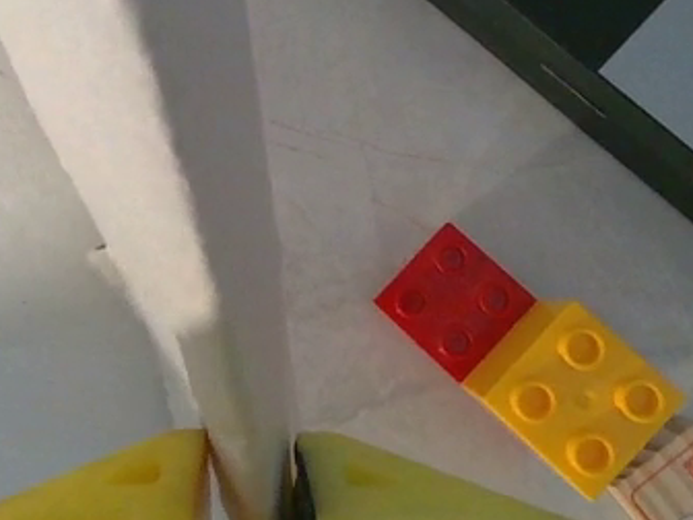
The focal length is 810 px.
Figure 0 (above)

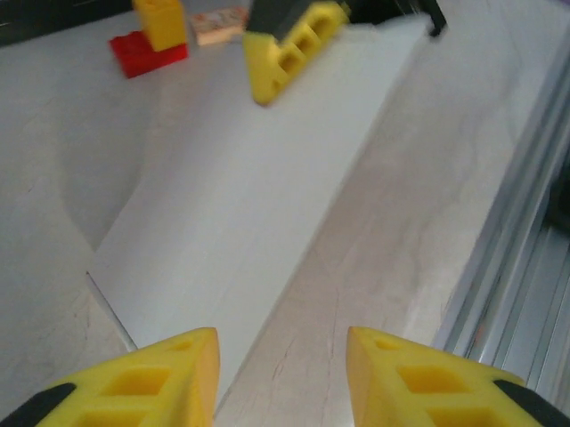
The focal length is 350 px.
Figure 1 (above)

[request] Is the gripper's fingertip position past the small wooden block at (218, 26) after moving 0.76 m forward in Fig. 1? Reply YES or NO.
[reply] YES
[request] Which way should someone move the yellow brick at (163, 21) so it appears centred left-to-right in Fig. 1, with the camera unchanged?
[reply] right
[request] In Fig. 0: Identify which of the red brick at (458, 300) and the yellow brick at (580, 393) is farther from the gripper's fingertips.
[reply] red brick
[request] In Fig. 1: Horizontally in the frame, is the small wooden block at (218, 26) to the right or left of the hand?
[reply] left
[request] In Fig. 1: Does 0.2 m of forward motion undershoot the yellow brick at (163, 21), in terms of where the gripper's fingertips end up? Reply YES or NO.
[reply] YES
